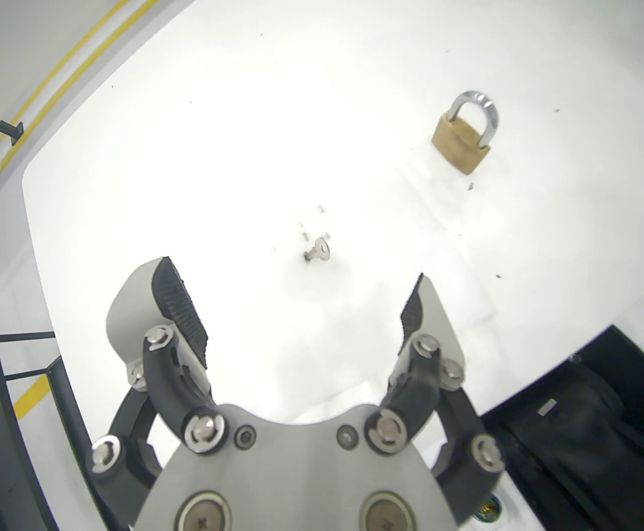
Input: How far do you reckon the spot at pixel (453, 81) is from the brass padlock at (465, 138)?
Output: In the real scene, the spot at pixel (453, 81) and the brass padlock at (465, 138) are separated by 8.9 cm, point to point.
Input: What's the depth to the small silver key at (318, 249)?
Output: In camera coordinates, the small silver key at (318, 249) has a depth of 21.1 cm.
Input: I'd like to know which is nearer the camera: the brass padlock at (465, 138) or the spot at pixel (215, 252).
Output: Looking at the brass padlock at (465, 138) and the spot at pixel (215, 252), the camera sits closer to the brass padlock at (465, 138).
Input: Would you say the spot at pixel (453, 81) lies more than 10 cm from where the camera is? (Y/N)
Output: Y
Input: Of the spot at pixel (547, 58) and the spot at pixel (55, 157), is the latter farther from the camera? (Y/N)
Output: Y
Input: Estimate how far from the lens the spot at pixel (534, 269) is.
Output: Relative to the camera, the spot at pixel (534, 269) sits at a depth of 17.6 cm.
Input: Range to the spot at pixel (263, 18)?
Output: The spot at pixel (263, 18) has a depth from the camera of 27.5 cm.
